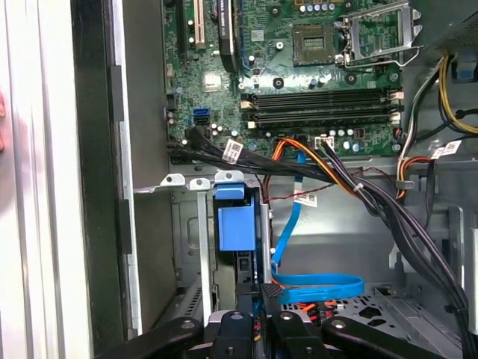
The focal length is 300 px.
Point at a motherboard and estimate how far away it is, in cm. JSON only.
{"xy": [258, 75], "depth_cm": 31.5}
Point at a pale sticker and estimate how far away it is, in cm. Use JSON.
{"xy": [233, 149], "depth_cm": 24.6}
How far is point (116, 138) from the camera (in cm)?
16.9
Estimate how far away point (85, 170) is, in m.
0.166
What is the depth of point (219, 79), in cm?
31.7
